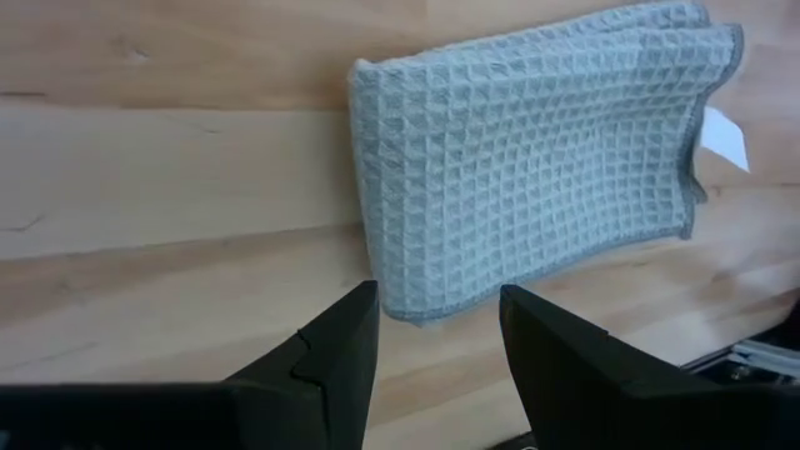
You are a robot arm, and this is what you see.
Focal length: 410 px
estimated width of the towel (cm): 10.2
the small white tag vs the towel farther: small white tag
